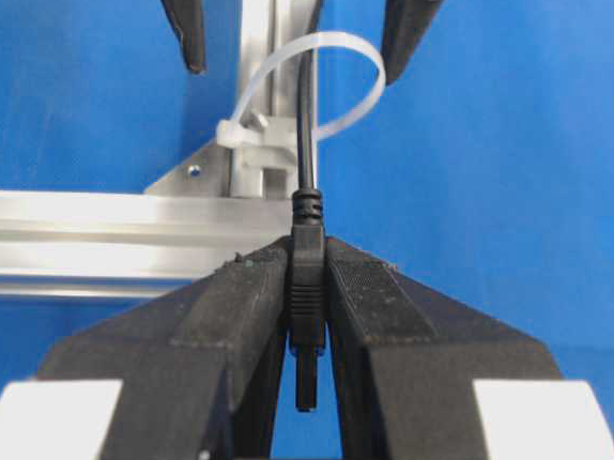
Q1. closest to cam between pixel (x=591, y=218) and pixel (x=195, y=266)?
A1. When pixel (x=591, y=218) and pixel (x=195, y=266) are compared by distance to the camera, the closer is pixel (x=195, y=266).

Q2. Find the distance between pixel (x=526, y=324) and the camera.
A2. The camera is separated from pixel (x=526, y=324) by 24.6 centimeters.

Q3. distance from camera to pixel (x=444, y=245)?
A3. The range from the camera to pixel (x=444, y=245) is 25.6 centimeters.

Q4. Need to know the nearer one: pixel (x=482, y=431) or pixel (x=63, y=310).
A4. Between pixel (x=482, y=431) and pixel (x=63, y=310), the lens is nearest to pixel (x=482, y=431).

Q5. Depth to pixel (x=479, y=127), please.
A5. The depth of pixel (x=479, y=127) is 28.1 centimeters.

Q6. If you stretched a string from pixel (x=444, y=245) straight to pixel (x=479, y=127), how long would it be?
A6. The distance of pixel (x=444, y=245) from pixel (x=479, y=127) is about 5.7 centimeters.

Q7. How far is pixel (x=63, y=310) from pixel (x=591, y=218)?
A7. A straight line from pixel (x=63, y=310) to pixel (x=591, y=218) would be 20.0 centimeters long.

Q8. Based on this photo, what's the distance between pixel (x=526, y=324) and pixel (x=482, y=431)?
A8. A string stretched from pixel (x=526, y=324) to pixel (x=482, y=431) would measure 19.3 centimeters.

